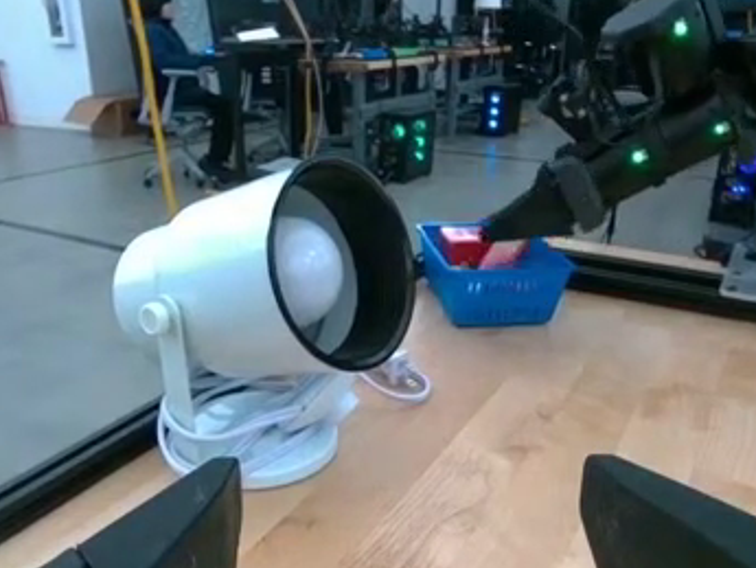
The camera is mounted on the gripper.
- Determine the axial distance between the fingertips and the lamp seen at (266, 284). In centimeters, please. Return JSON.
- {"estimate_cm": 21.7}
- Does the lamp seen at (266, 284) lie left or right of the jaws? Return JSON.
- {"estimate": "left"}
